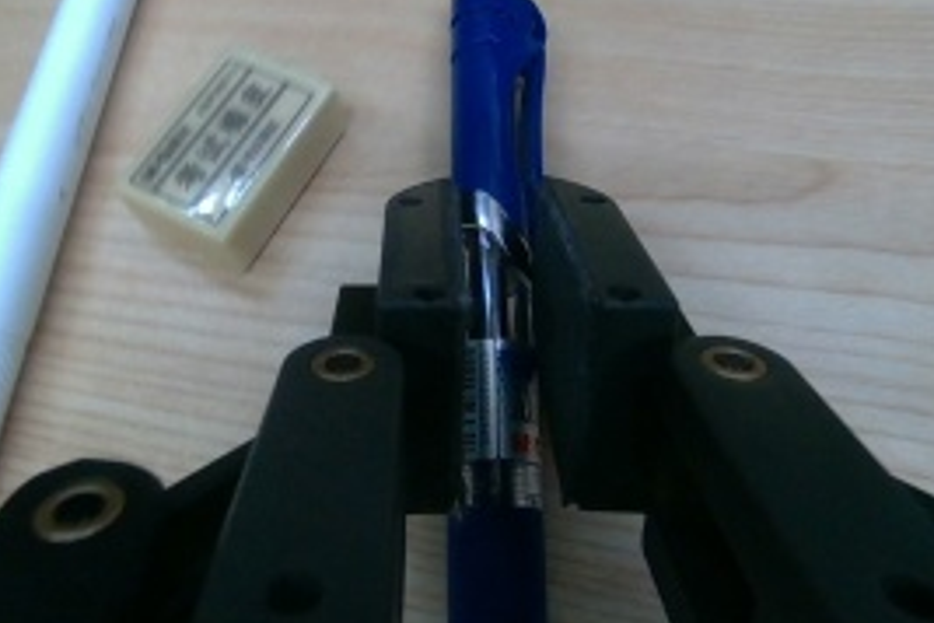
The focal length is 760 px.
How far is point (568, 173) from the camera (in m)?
0.12
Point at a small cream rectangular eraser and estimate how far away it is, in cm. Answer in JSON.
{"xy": [236, 159], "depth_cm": 11.9}
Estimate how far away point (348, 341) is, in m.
0.08
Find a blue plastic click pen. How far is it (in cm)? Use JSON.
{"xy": [494, 124], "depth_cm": 10.8}
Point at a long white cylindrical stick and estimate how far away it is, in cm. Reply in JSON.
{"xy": [40, 169], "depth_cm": 12.3}
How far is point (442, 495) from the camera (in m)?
0.08
